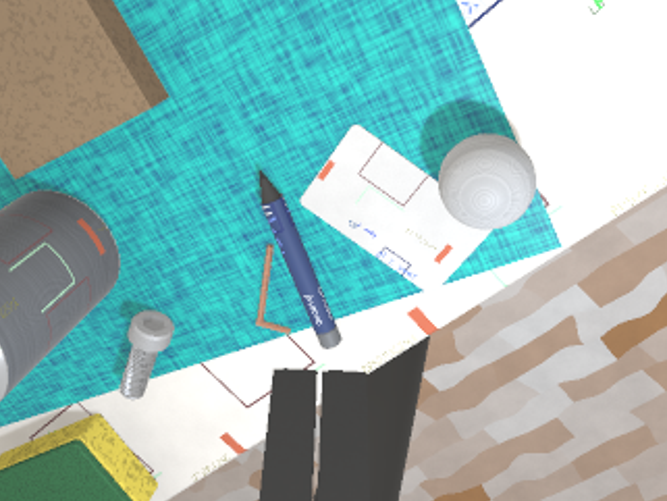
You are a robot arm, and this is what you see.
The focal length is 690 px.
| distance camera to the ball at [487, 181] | 11 inches. |
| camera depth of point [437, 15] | 12 inches. |
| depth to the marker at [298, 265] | 14 inches. |
